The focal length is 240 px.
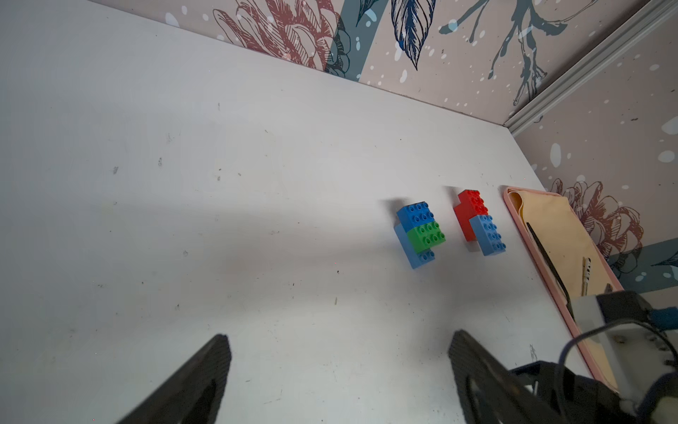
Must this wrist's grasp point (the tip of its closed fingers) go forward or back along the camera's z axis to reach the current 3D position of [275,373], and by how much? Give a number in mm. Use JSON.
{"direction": "forward", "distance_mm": 131}

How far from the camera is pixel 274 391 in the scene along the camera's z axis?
220mm

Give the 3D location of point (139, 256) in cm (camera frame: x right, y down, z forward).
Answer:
(-18.8, 4.4, 22.6)

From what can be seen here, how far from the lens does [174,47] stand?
36.3 centimetres

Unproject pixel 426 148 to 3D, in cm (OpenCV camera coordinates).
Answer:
(19.1, -11.7, 51.1)

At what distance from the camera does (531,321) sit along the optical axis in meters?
0.398

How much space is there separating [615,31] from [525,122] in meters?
0.245

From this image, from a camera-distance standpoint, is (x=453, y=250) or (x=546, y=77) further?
(x=546, y=77)

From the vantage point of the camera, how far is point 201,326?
221 mm

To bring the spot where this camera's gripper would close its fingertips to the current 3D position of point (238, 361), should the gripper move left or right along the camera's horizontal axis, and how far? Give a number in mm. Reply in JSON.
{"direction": "left", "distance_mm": 91}

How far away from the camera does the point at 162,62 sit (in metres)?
0.341

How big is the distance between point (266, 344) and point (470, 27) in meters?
0.697

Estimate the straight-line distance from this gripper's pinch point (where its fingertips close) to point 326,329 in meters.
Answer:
0.184

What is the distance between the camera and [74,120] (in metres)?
0.258

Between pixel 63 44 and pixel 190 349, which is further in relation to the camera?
pixel 63 44

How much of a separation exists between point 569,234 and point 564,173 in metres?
0.204

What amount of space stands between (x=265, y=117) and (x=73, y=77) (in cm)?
21.8

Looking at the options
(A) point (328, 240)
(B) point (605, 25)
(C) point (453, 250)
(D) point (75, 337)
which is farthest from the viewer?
(B) point (605, 25)

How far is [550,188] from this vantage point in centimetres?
70.6

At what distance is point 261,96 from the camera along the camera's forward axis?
0.388 meters

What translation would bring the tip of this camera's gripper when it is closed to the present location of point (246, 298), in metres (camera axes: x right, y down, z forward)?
(-0.094, 0.037, 0.151)

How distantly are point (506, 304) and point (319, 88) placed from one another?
48.7 centimetres

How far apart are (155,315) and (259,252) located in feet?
0.337

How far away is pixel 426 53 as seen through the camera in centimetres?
56.0

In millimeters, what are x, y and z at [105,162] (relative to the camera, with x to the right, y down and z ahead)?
(-246, -44, 251)

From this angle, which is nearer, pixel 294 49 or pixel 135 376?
pixel 135 376

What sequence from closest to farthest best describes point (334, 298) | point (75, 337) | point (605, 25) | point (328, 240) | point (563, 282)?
point (75, 337) → point (334, 298) → point (328, 240) → point (563, 282) → point (605, 25)
